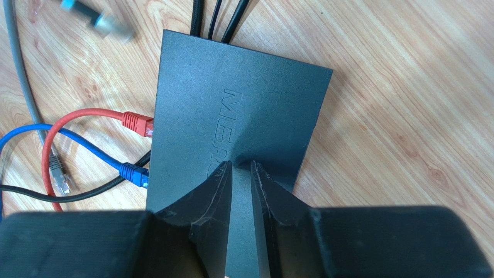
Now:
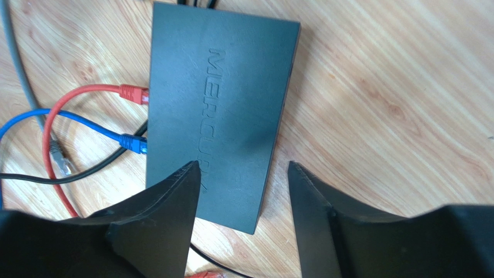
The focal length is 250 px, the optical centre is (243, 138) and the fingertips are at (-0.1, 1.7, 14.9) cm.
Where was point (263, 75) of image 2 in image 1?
[284, 125]
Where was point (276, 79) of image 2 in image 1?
[299, 131]
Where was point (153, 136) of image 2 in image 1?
[154, 172]
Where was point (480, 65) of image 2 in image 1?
out of view
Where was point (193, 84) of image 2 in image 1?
[202, 125]
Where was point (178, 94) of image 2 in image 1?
[185, 134]
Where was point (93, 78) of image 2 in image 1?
[97, 97]
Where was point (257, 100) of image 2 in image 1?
[275, 151]
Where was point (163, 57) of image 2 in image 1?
[171, 92]
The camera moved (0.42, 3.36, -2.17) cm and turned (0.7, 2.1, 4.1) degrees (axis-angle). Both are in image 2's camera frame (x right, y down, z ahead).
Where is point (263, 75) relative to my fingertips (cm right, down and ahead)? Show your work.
In image 1: (284, 125)
Lens distortion: small
With the camera's turn undone = (284, 125) rotated by (-0.7, -2.1, -4.1) degrees = (274, 126)
Shift in y = 126 − 75 = 51 px
Pixels from centre = 126 − 138 = -12 px
Depth = (focal length × move down − pixels from centre × move ahead) / shift = (250 × 3.36 − (-12) × (-2.17)) / 51 = (840 − 26.04) / 51 = 813.96 / 51 = 16.0 cm
Right of the camera = (x − centre x) × depth / focal length = (263 − 243) × 16.0 / 250 = 1.3 cm
Down from the camera = (y − centre y) × depth / focal length = (75 − 138) × 16.0 / 250 = -4.0 cm
Offset = (right, down, depth) − fingertips = (1.3, -4.0, 16.0) − (-0.1, 1.7, 14.9) = (1.4, -5.7, 1.1) cm
Between the fingers? no
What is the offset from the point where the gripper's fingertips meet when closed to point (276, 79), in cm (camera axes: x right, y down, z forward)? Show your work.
In image 1: (299, 131)
Lens distortion: small
With the camera's turn undone = (299, 131) rotated by (-0.7, -2.1, -4.1) degrees = (289, 130)
Shift in y = 130 − 79 = 51 px
Pixels from centre = 130 − 138 = -8 px
Depth = (focal length × move down − pixels from centre × move ahead) / shift = (250 × 3.36 − (-8) × (-2.17)) / 51 = (840 − 17.36) / 51 = 822.64 / 51 = 16.1 cm
Right of the camera = (x − centre x) × depth / focal length = (276 − 243) × 16.1 / 250 = 2.1 cm
Down from the camera = (y − centre y) × depth / focal length = (79 − 138) × 16.1 / 250 = -3.8 cm
Offset = (right, down, depth) − fingertips = (2.1, -3.8, 16.1) − (-0.1, 1.7, 14.9) = (2.2, -5.5, 1.2) cm
Between the fingers? no
